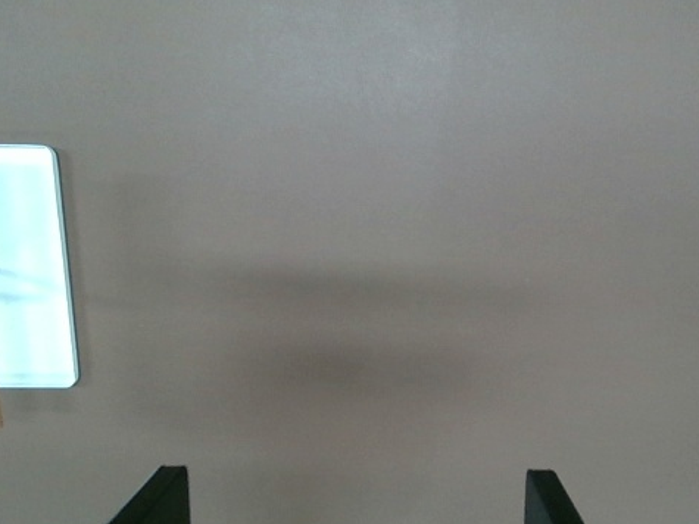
Question: Distance of the rack at column 24, row 259 from the lens?
a) 57.0 cm b) 31.9 cm c) 101.8 cm d) 17.8 cm
Answer: a) 57.0 cm

Question: Along the viewing direction, how far away is the surface at column 584, row 65?
a) 33.5 cm b) 14.9 cm c) 50.3 cm d) 22.3 cm
Answer: c) 50.3 cm

Question: Give me the range from the camera to the surface at column 365, row 94.
a) 52.1 cm b) 13.4 cm c) 6.8 cm d) 26.4 cm
Answer: a) 52.1 cm

Question: how far the rack at column 24, row 259 from the surface at column 365, row 94
a) 17.0 cm b) 77.2 cm c) 36.2 cm
Answer: c) 36.2 cm

